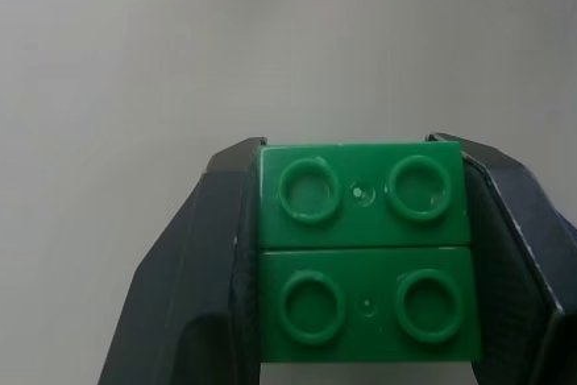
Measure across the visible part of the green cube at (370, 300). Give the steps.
Real size ≈ 1.6 cm
Endpoints: (370, 249), (370, 361)
Apparent size = 361 − 249 = 112 px
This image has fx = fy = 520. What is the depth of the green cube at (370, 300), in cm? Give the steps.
Depth = focal length × real size ÷ apparent size = 520 × 1.6 ÷ 112 = 7.4 cm
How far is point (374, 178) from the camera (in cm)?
7.8
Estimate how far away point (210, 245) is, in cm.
6.5
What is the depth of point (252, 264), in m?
0.071
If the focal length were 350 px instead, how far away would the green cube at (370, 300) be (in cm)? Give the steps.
Depth = focal length × real size ÷ apparent size = 350 × 1.6 ÷ 112 = 5.0 cm
